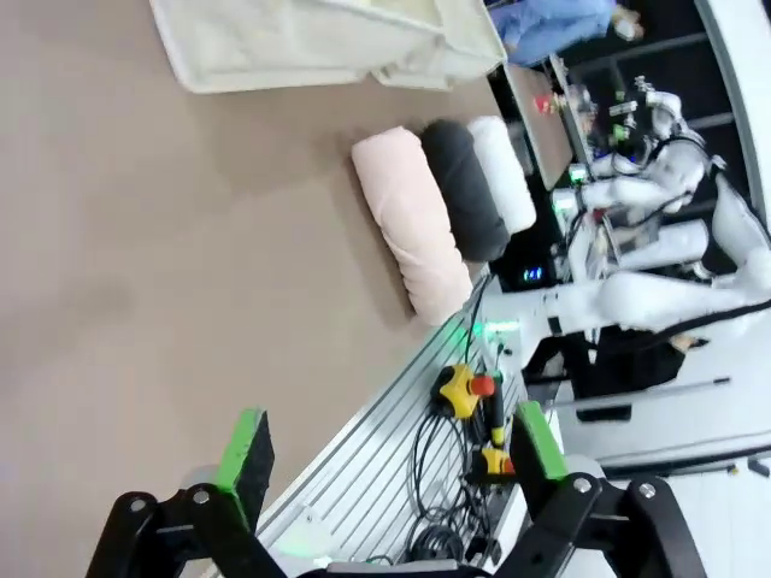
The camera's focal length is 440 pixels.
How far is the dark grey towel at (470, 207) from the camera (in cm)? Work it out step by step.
True size ≈ 21.3 cm
Edge pixels: (438, 121), (490, 261)
Apparent size = √((490 - 438)² + (261 - 121)²) = 149 px
Distance = focal length · true size / apparent size = 440 · 21.3 / 149 = 62.9 cm
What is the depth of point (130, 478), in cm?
22.3
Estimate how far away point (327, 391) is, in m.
0.381
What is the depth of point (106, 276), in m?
0.237
